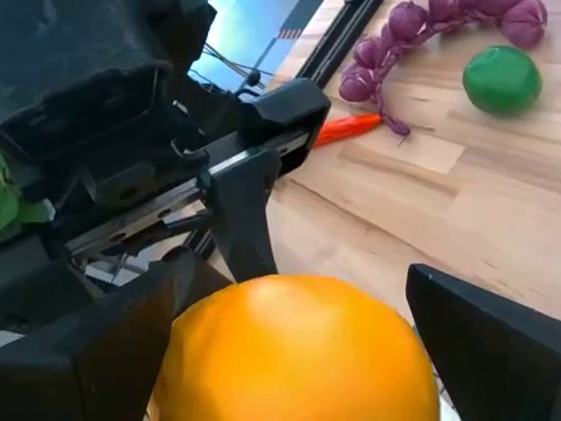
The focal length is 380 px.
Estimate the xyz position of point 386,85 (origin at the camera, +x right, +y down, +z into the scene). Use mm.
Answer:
(163, -193, 596)

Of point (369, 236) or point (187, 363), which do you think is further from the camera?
point (369, 236)

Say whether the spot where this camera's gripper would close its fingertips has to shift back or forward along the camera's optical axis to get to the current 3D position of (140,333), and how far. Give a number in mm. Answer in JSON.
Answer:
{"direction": "back", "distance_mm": 30}

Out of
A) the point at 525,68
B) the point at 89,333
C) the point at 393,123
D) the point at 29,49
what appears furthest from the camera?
the point at 393,123

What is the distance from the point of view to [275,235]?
1.992 ft

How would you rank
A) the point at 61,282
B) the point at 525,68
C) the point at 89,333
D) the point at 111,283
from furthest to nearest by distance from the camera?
the point at 111,283 > the point at 525,68 > the point at 61,282 > the point at 89,333

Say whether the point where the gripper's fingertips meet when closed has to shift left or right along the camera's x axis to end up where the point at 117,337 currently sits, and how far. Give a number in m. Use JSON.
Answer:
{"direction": "left", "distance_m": 0.036}

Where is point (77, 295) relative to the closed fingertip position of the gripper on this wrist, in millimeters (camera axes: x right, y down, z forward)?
(-71, 8, 10)

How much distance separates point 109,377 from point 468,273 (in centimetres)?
39.9

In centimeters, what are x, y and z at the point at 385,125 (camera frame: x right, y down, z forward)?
(15.2, -12.3, 56.0)

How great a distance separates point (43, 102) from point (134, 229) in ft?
0.228

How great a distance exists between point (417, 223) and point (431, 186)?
0.166 feet

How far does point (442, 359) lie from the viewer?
0.093 metres

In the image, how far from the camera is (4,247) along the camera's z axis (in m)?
0.115

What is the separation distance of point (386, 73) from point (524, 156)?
24.5 centimetres

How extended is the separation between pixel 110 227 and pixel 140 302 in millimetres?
72

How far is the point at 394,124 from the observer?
1.746 feet

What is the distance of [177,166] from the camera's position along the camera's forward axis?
14.2 centimetres

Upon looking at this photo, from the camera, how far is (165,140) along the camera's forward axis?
0.136 meters

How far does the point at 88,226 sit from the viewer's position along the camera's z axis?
0.449ft

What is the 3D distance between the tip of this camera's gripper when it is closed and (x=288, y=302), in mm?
19

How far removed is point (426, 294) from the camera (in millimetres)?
98

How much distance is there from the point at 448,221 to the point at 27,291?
0.417m

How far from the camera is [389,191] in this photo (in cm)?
50.4

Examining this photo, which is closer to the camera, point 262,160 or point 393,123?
point 262,160

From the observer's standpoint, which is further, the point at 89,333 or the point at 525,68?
the point at 525,68

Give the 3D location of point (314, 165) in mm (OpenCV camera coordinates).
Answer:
(55, -73, 619)
